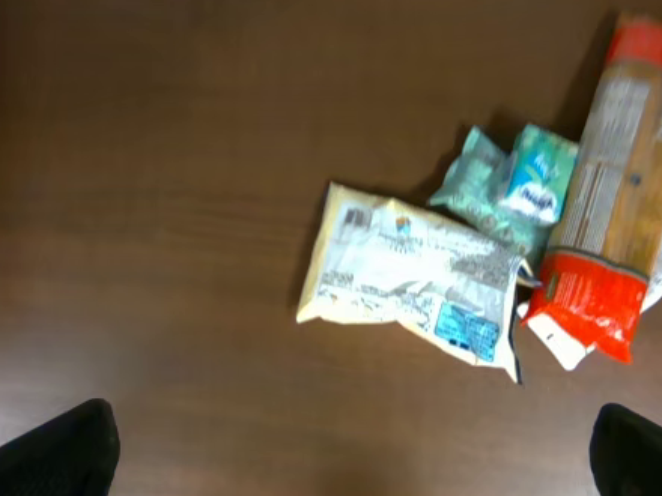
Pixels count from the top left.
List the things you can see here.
Several printed packets, a brown table, two dark gripper tips
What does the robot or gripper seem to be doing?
It seems to be hovering over some packets with its jaws open, perhaps about to pick one up.
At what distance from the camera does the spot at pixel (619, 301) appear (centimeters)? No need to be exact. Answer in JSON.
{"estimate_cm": 36}
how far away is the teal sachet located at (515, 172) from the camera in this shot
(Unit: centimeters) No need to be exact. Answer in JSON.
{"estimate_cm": 41}
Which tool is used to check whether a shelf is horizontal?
A spirit level
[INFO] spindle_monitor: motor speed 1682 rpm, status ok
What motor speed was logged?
1682 rpm
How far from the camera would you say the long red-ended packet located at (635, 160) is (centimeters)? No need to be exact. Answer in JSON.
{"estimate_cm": 39}
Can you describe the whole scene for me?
A few packaged items are grouped on the right side of a dark brown, wood-like surface, and the left side is mostly bare. There is a pale printed packet, something smaller in teal wrapping, and a long brown item with red ends. Two dark gripper tips show at the lower corners.
